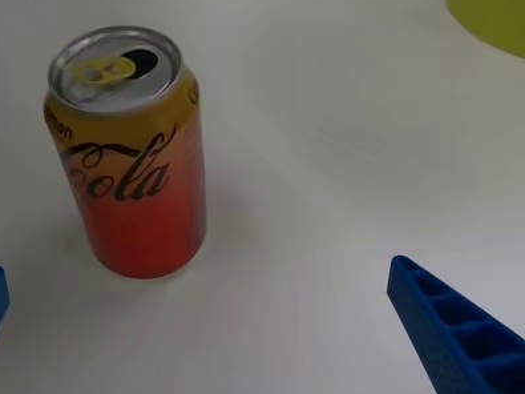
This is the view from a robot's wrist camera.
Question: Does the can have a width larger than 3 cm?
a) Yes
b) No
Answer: a

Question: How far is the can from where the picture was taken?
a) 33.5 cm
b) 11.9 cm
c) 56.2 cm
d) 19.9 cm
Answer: d

